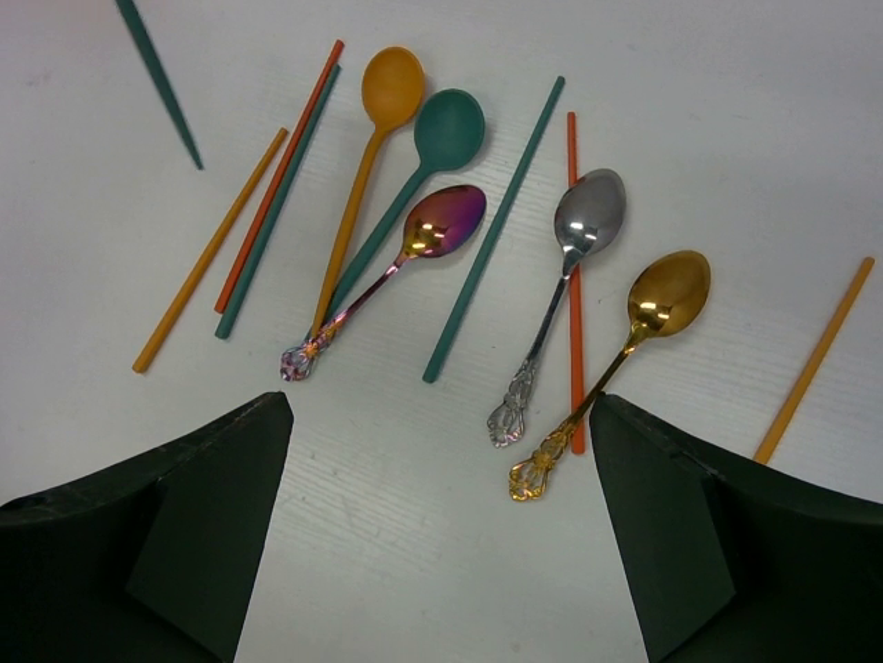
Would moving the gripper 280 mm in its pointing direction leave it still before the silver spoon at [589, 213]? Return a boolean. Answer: False
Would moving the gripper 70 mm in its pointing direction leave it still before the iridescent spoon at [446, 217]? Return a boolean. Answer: True
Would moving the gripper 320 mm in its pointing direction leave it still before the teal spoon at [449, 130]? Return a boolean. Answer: False
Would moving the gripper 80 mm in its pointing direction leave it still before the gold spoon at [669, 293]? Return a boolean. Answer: True
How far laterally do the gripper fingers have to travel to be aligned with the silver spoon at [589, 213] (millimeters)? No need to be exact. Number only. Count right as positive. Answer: 79
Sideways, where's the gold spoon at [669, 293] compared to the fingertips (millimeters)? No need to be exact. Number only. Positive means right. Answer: 117
